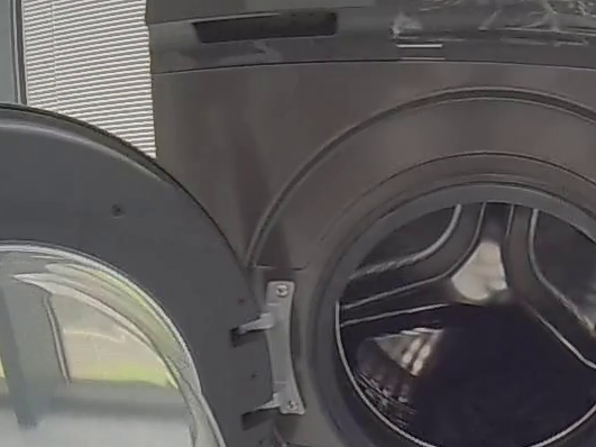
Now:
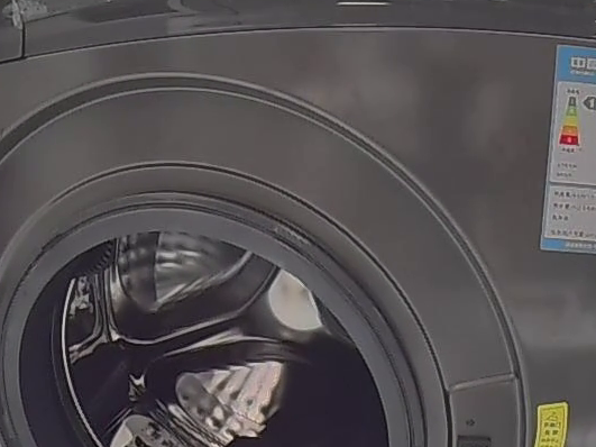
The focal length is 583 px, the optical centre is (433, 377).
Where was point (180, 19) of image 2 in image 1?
[524, 49]
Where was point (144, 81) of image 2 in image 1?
[498, 92]
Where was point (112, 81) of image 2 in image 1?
[472, 88]
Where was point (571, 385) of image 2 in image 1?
out of view
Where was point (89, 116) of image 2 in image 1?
[446, 112]
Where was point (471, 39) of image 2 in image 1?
out of view
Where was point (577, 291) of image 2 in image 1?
out of view
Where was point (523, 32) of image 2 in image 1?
out of view
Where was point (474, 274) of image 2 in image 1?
out of view
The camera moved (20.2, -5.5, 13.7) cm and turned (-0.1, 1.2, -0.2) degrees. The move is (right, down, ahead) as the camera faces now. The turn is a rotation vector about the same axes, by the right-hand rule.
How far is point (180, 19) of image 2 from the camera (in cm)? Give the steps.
In image 1: (524, 49)
Lens distortion: too large to triangulate
Depth by eye: about 26.4 cm
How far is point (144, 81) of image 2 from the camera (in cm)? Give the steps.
In image 1: (498, 92)
Lens distortion: too large to triangulate
Depth by eye: about 28.2 cm
